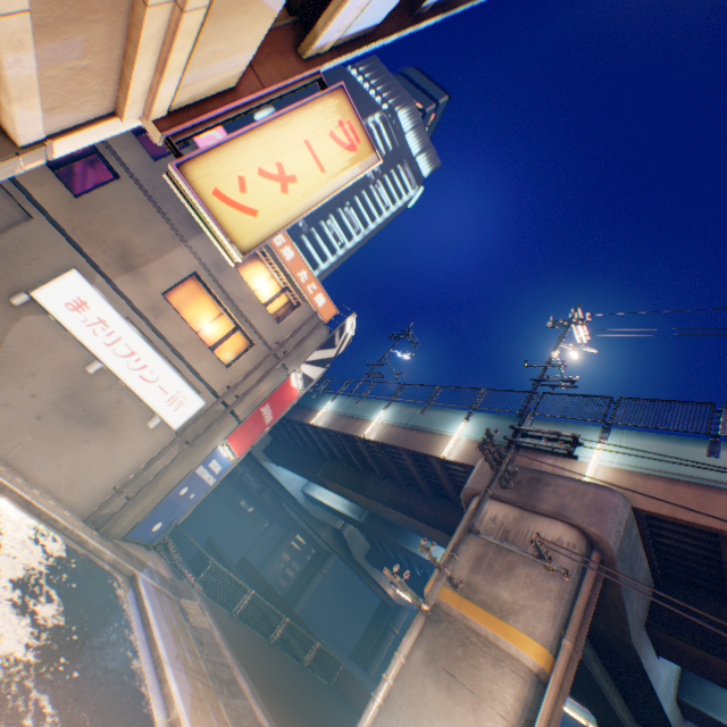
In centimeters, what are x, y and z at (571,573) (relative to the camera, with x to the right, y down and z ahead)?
(491, 494, 857)

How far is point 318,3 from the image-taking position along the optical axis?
527cm

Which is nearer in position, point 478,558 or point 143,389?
point 478,558

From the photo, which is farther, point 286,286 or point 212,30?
point 286,286

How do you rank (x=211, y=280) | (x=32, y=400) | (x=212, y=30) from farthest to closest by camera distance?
(x=211, y=280) → (x=32, y=400) → (x=212, y=30)

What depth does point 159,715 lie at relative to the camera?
675 cm

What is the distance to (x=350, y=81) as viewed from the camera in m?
53.6

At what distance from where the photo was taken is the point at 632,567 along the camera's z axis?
9.58 metres

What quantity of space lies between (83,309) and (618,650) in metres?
19.3

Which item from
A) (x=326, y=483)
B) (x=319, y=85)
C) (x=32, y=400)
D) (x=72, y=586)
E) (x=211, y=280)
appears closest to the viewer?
(x=319, y=85)

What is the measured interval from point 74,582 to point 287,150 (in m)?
10.5

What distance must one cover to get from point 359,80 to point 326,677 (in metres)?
68.9

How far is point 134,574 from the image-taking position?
1141 cm

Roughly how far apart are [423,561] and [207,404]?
54.0 ft

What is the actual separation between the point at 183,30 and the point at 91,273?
11719 millimetres

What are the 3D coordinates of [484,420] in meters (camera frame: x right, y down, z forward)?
(4.89, 2.32, 14.69)

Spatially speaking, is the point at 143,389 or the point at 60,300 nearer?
the point at 60,300

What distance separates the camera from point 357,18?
5.38 metres

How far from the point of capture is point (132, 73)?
346cm

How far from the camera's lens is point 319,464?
80.8 ft

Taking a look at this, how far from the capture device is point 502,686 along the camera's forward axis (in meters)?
7.55

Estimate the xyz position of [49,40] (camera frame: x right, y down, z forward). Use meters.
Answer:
(-2.33, -2.40, 2.70)

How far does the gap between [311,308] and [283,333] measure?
1953mm
